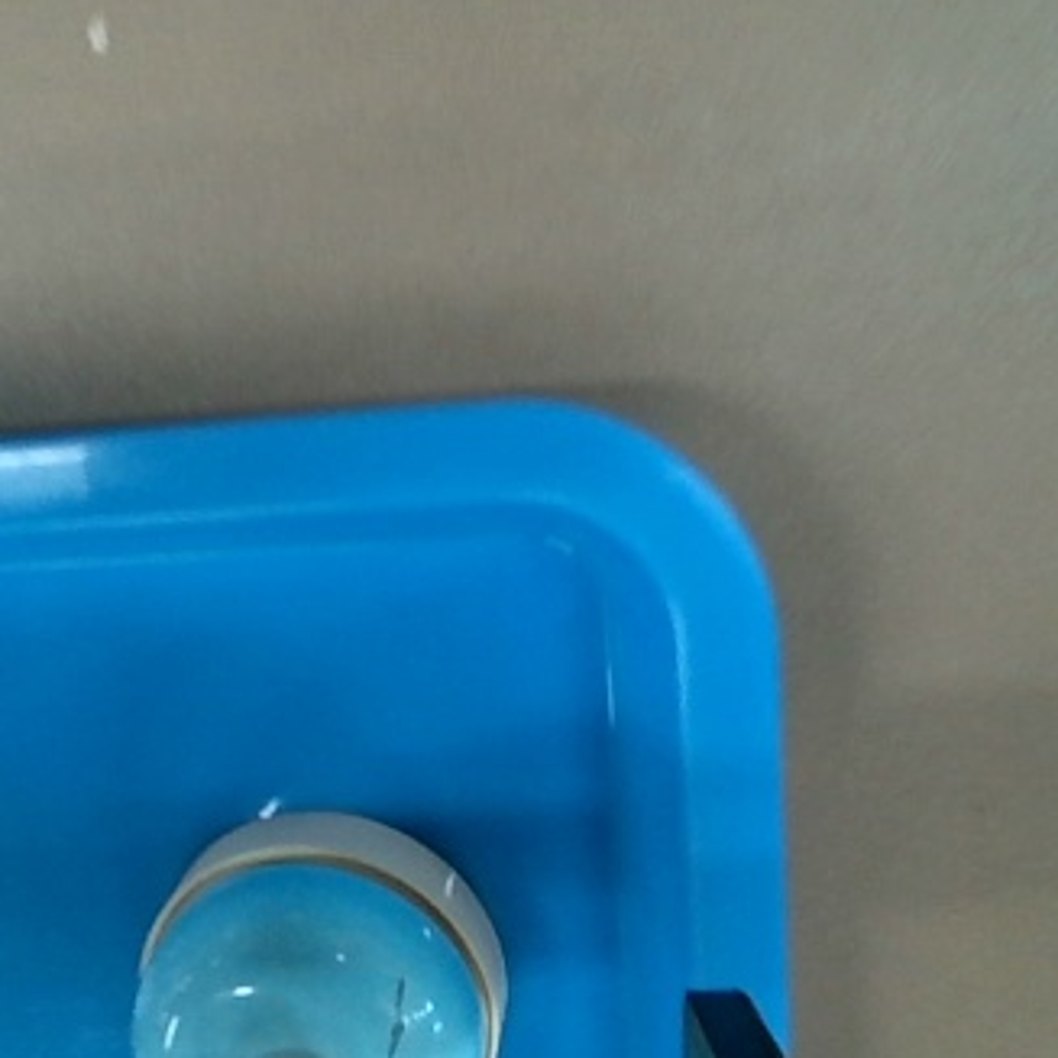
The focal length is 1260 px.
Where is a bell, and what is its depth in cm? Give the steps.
Location: (318, 1004)
Edges: (134, 1014), (503, 1014)
Span in pixels = 503 - 134 = 369 px
Physical span: about 6.1 cm
Distance from the camera = focal length * physical span / span in pixels = 1260 * 6.1 / 369 = 20.8 cm
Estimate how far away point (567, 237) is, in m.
0.20
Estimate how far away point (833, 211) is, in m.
0.19
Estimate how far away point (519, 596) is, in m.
0.21
